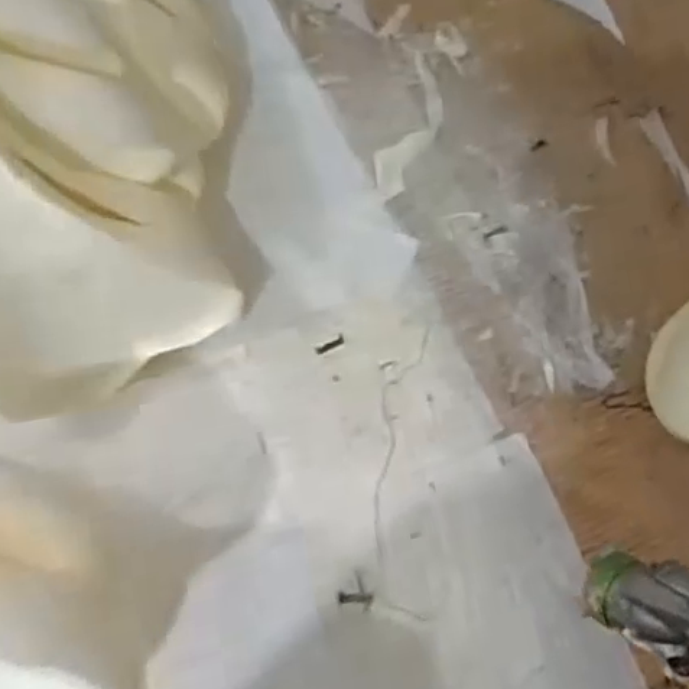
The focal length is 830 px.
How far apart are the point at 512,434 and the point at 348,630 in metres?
0.175

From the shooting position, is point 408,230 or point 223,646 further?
point 408,230

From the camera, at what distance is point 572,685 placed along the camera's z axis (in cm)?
53.9

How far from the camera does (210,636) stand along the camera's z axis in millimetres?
581

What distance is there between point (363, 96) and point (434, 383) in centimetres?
27.3

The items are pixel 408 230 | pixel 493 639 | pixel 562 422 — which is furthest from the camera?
pixel 408 230

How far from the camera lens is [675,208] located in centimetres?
66.4

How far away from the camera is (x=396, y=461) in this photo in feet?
2.001

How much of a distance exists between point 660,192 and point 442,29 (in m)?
0.253

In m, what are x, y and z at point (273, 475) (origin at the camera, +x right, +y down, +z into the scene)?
(-0.045, 0.093, 0.615)

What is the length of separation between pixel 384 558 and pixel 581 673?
5.97 inches

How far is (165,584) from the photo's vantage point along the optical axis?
1.932 ft

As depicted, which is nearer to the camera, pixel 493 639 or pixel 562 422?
pixel 493 639

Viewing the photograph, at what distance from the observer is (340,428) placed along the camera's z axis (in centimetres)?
62.5

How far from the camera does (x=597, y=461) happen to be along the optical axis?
23.36 inches

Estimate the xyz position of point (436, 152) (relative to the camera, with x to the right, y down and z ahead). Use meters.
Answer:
(0.082, -0.166, 0.703)

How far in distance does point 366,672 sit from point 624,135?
473mm

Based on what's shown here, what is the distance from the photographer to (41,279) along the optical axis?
0.567 metres

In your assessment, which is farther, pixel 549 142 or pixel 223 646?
pixel 549 142

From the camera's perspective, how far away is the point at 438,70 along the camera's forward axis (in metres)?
0.728

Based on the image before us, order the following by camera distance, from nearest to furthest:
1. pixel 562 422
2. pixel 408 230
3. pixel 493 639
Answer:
pixel 493 639 < pixel 562 422 < pixel 408 230

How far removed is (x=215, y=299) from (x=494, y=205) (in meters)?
0.236

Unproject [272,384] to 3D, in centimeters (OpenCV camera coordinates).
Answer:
(-4.9, 2.9, 64.1)
